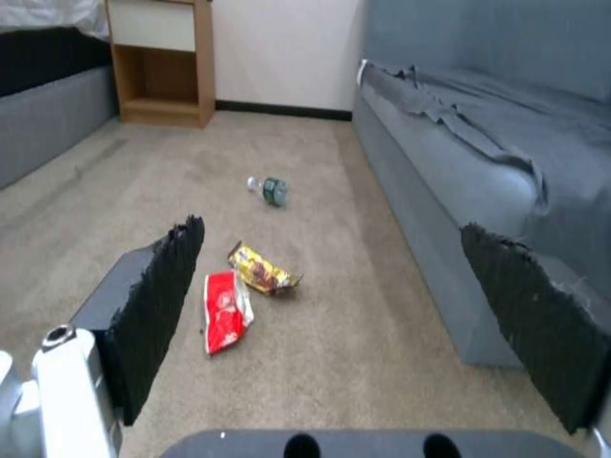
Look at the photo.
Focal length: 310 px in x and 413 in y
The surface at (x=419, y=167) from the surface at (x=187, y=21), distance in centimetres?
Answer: My estimate is 121.7cm.
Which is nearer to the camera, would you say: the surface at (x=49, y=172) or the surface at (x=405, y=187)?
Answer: The surface at (x=405, y=187) is in front.
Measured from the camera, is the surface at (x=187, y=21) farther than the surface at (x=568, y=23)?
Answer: Yep
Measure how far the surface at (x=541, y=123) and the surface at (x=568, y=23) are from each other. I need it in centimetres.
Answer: approx 77.1cm
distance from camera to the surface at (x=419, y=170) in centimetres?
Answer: 79.0cm, roughly.
